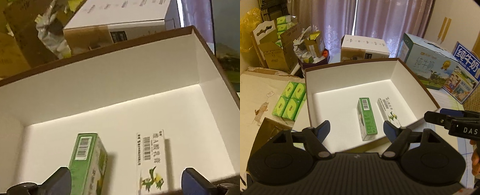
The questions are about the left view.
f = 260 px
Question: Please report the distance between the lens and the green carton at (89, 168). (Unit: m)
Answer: Roughly 0.310 metres.

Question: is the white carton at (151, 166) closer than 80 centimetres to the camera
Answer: Yes.

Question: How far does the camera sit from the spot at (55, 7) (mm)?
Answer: Roughly 1035 millimetres.

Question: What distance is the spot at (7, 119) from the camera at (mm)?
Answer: Roughly 418 millimetres.

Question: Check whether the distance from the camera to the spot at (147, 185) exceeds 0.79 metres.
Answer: No.

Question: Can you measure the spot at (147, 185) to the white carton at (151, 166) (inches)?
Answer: Roughly 1.1 inches.

